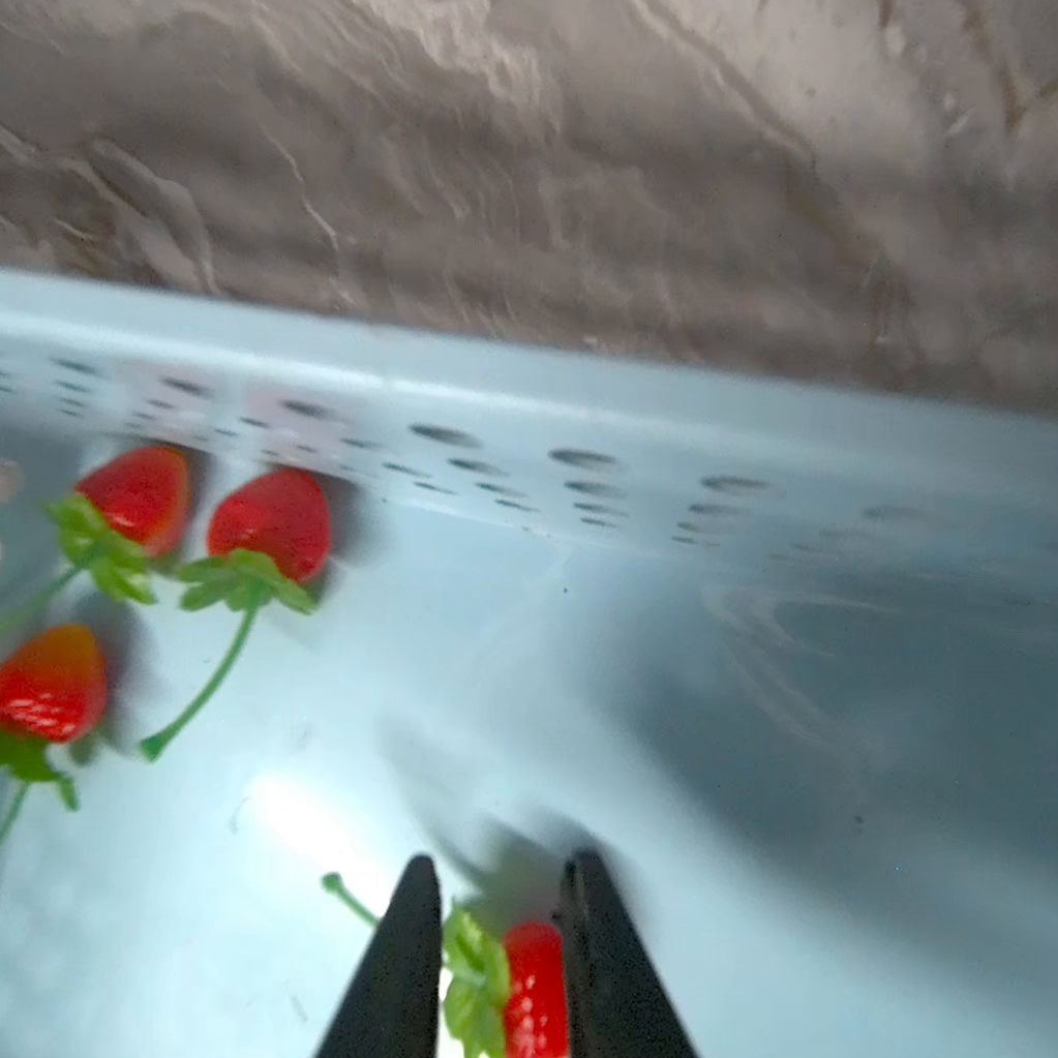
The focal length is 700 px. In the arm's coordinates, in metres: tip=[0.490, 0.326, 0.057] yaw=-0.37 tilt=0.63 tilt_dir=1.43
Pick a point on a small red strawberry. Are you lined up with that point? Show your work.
Small red strawberry: at (120, 521)
Going straight down, the gripper lands at: (550, 821)
Offset right in the image ≈ -0.084 m
Offset up in the image ≈ 0.052 m
Image right, in the arm's axes = (cos(yaw), sin(yaw)) = (cos(-0.37), sin(-0.37)) = (0.932, -0.362)
Image up, in the arm's axes = (-sin(yaw), cos(yaw)) = (0.362, 0.932)
Move = offset right × image right + offset up × image up = -0.084 × (0.932, -0.362) + 0.052 × (0.362, 0.932) = (-0.059, 0.079) m
Target = tip + move = (0.490, 0.326) + (-0.059, 0.079) = (0.431, 0.405) m
Length of the move = √((-0.059)² + 0.079²) = 0.099 m
Lined up (within 0.02 m)? 0.099 ≥ 0.02, so no
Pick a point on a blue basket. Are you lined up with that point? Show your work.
Blue basket: at (1030, 736)
Going straight down, the gripper lands at: (550, 821)
Offset right in the image ≈ 0.084 m
Offset up in the image ≈ 0.018 m
Image right, in the arm's axes = (cos(yaw), sin(yaw)) = (cos(-0.37), sin(-0.37)) = (0.932, -0.362)
Image up, in the arm's axes = (-sin(yaw), cos(yaw)) = (0.362, 0.932)
Move = offset right × image right + offset up × image up = 0.084 × (0.932, -0.362) + 0.018 × (0.362, 0.932) = (0.085, -0.014) m
Target = tip + move = (0.490, 0.326) + (0.085, -0.014) = (0.575, 0.312) m
Length of the move = √(0.085² + (-0.014)²) = 0.086 m
Lined up (within 0.02 m)? 0.086 ≥ 0.02, so no
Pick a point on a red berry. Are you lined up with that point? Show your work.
Red berry: at (534, 1013)
Going straight down, the gripper lands at: (550, 821)
Offset right in the image ≈ -0.002 m
Offset up in the image ≈ -0.029 m
Image right, in the arm's axes = (cos(yaw), sin(yaw)) = (cos(-0.37), sin(-0.37)) = (0.932, -0.362)
Image up, in the arm's axes = (-sin(yaw), cos(yaw)) = (0.362, 0.932)
Move = offset right × image right + offset up × image up = -0.002 × (0.932, -0.362) + (-0.029) × (0.362, 0.932) = (-0.012, -0.026) m
Target = tip + move = (0.490, 0.326) + (-0.012, -0.026) = (0.478, 0.300) m
Length of the move = √((-0.012)² + (-0.026)²) = 0.029 m
Lined up (within 0.02 m)? 0.029 ≥ 0.02, so no
